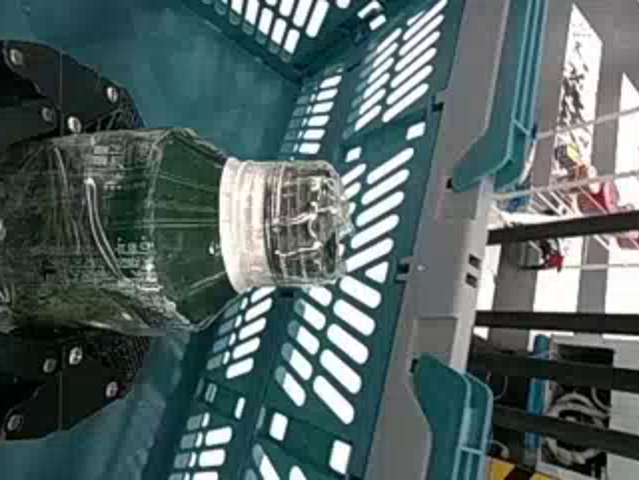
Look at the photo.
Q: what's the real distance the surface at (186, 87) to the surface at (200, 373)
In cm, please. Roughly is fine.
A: roughly 23cm
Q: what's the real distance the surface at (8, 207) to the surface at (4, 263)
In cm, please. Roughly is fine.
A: roughly 2cm
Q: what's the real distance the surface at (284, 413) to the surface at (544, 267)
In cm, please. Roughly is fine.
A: roughly 218cm
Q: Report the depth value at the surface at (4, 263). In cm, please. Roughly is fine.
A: roughly 13cm
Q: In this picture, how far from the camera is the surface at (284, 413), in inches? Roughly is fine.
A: roughly 9in
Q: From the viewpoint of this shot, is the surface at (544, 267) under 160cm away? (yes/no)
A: no
